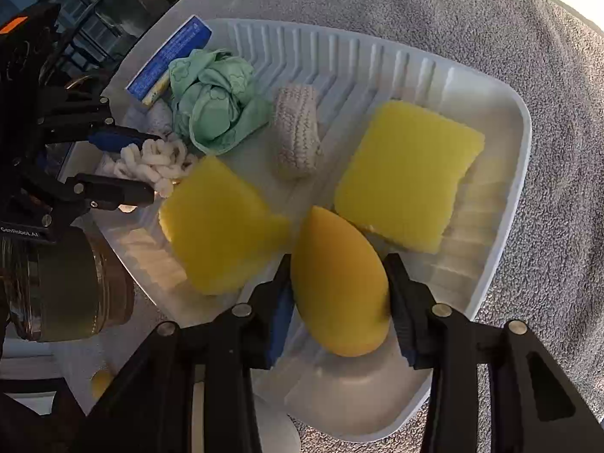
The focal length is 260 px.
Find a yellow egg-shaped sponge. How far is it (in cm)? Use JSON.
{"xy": [340, 287], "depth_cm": 9.1}
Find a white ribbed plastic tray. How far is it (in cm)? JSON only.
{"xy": [354, 399], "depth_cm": 10.6}
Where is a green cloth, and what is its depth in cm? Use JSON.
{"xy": [218, 107], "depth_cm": 14.0}
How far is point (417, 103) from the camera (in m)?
0.15
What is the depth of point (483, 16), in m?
0.17
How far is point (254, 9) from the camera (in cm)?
21.0
